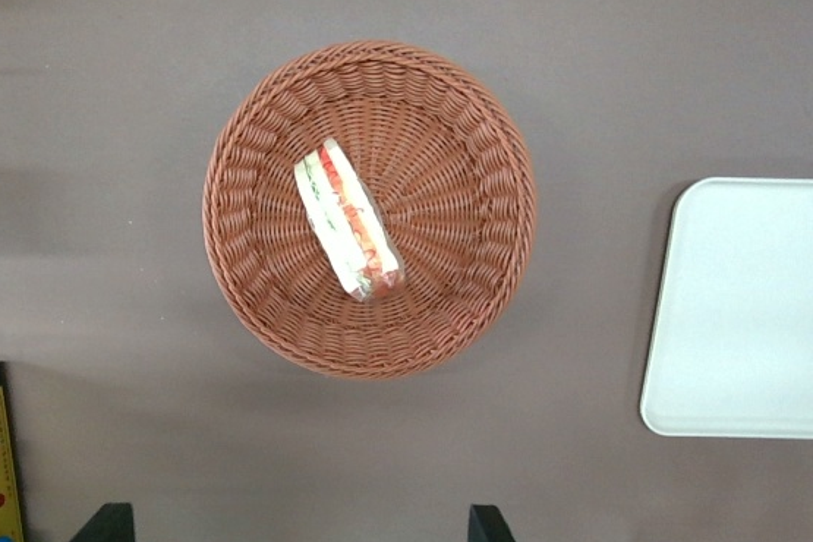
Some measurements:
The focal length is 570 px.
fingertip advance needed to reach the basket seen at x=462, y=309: 38 cm.
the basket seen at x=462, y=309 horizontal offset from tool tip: 12 cm to the right.
